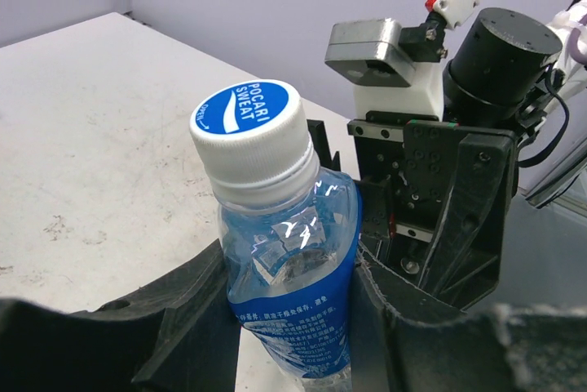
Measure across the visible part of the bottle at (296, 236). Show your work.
Real size ≈ 4.3 cm
Endpoints: (223, 253), (359, 222)
Size in pixels = √((359 - 223)² + (253 - 222)²) = 139 px
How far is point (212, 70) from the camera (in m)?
0.750
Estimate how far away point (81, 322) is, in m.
0.042
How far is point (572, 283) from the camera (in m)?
0.624
